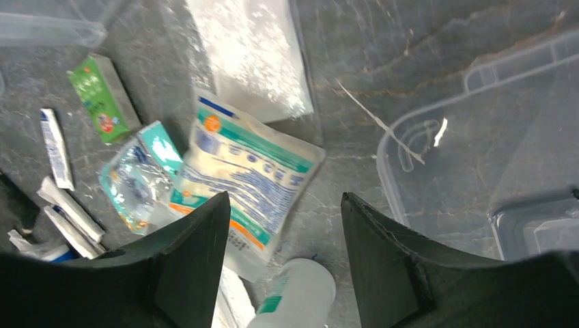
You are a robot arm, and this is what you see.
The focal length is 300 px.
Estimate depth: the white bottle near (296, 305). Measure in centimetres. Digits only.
18.3
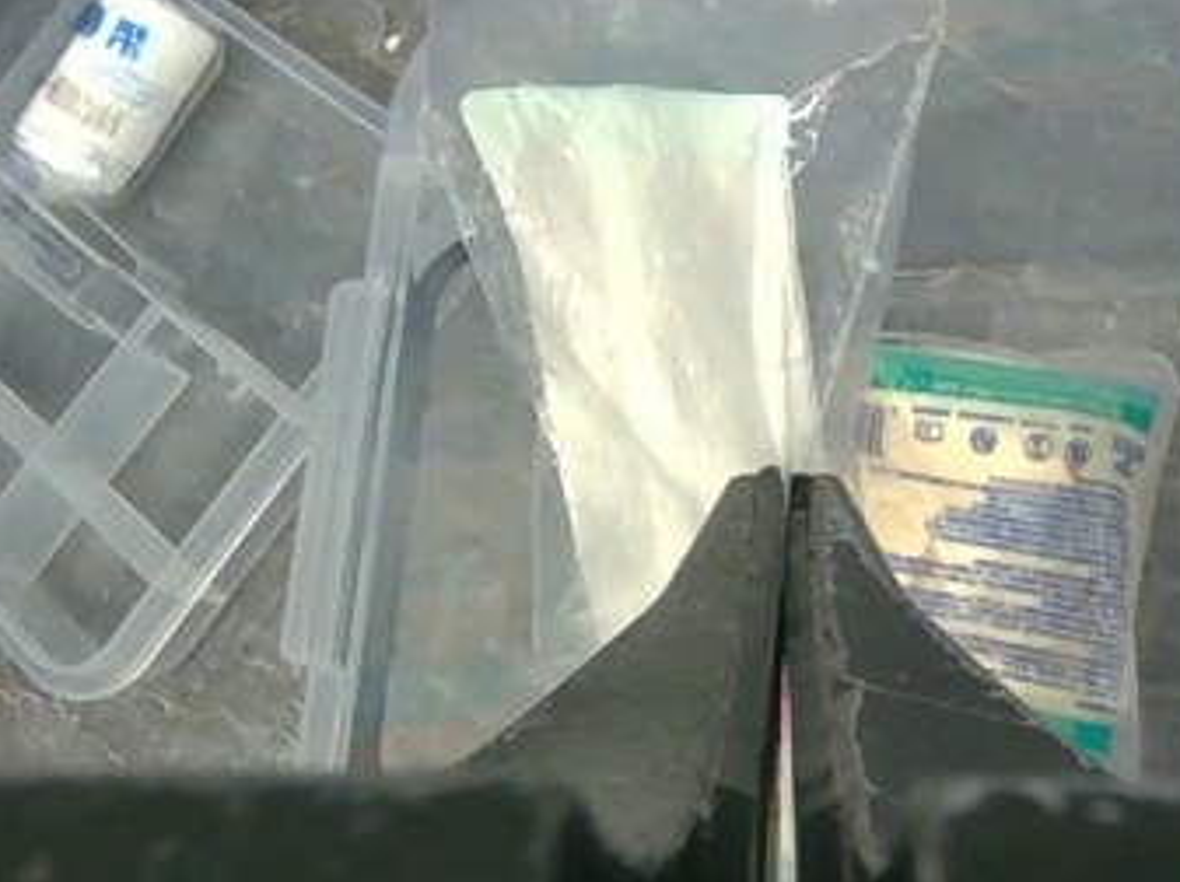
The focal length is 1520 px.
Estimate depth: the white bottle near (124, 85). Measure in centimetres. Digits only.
39.7
